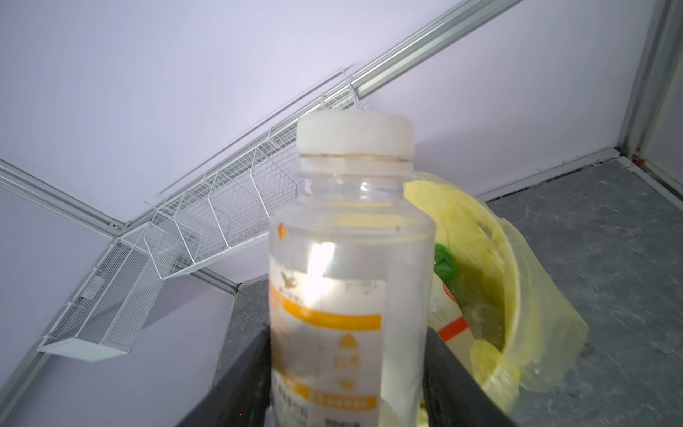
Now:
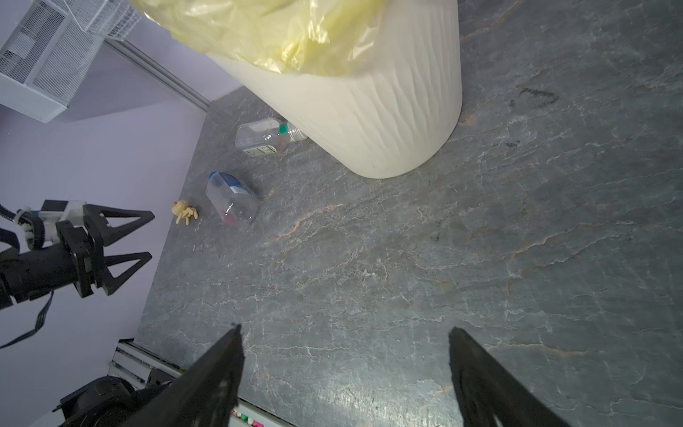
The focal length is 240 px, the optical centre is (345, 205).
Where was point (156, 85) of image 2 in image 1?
[193, 282]
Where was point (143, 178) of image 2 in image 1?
[169, 394]
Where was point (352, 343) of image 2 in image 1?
out of view
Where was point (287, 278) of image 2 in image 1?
out of view
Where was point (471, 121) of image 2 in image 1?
hidden
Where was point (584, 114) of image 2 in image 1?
[624, 371]
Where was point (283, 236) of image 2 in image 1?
out of view
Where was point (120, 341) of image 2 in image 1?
out of view
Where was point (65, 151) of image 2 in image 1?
[100, 387]
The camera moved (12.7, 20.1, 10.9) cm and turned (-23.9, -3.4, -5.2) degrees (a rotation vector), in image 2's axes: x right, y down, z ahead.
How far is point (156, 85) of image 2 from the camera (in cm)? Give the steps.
Same point in image 1: (193, 282)
Lens distortion: small, but non-square pixels can throw off triangulation
Depth by eye ≈ 75.7 cm
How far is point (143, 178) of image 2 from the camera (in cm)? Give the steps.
Same point in image 1: (169, 394)
Lens distortion: small, but non-square pixels can throw off triangulation
Depth by eye ≈ 69.1 cm
